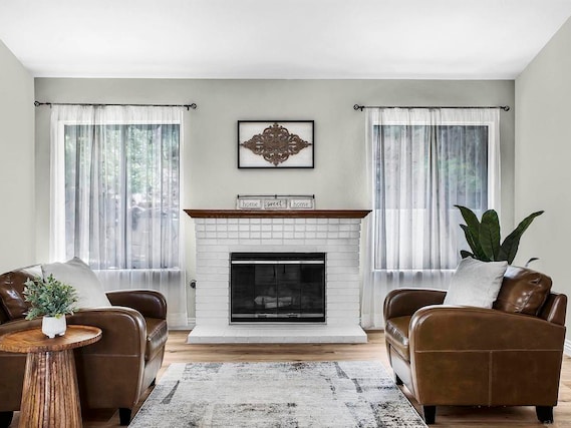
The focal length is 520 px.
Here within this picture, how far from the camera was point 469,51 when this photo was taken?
498cm

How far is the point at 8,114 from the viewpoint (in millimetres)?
4776

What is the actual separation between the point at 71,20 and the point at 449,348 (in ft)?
12.7

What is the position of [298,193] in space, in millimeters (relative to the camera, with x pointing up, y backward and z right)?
(208, -5435, 135)

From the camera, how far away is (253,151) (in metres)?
5.42

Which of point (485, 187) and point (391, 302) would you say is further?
point (485, 187)

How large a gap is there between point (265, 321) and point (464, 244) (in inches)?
85.9

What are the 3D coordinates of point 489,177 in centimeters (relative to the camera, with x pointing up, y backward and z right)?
(37, -547, 211)

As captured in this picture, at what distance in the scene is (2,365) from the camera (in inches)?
108

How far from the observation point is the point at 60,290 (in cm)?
258

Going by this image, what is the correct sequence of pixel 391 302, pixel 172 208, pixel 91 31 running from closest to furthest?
1. pixel 391 302
2. pixel 91 31
3. pixel 172 208

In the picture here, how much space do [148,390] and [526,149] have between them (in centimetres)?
419

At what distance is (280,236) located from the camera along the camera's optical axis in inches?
204

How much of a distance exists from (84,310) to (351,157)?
11.0 feet

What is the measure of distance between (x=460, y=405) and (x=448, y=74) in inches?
143

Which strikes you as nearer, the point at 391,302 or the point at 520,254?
the point at 391,302

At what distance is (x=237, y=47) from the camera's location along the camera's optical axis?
485 cm

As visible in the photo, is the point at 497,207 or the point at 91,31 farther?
the point at 497,207

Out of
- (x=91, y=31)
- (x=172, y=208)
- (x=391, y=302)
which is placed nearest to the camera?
(x=391, y=302)

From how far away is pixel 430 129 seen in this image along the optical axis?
542 centimetres

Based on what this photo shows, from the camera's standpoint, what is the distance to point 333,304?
16.9 feet

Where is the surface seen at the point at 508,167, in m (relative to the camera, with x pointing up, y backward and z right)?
(0.48, -5.50, 2.32)

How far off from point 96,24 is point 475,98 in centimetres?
378
